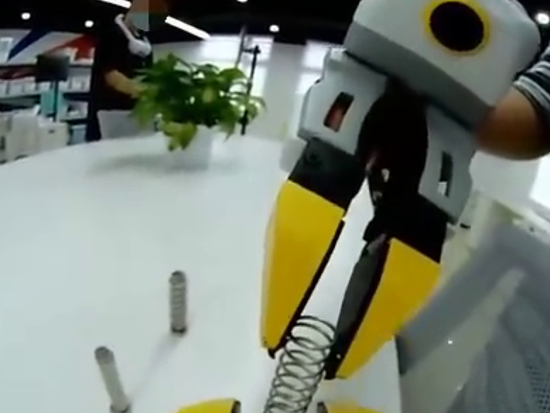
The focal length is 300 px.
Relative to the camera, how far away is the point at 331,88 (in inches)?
4.55

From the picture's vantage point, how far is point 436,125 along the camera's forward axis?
0.120 metres

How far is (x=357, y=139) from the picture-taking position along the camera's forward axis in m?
0.104

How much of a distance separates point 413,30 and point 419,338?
0.939 ft

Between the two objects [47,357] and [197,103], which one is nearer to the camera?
[47,357]

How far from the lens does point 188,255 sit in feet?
1.184

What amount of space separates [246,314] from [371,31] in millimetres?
250

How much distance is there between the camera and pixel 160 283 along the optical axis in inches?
11.59

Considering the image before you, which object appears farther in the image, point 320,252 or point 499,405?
point 499,405

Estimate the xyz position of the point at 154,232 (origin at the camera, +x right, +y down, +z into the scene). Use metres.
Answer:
(-0.174, 0.033, 0.409)

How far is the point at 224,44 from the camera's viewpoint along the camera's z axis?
466.2 cm

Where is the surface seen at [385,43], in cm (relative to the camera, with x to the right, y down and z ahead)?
(4.6, -7.3, 11.0)

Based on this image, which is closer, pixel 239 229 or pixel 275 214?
pixel 275 214

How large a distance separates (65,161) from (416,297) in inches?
40.42

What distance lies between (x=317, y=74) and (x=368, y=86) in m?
4.865

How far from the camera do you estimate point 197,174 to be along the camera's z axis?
76.3 centimetres

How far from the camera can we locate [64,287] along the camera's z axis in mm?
250

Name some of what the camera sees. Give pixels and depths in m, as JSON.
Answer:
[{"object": "small metal spring", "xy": [297, 375], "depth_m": 0.079}]
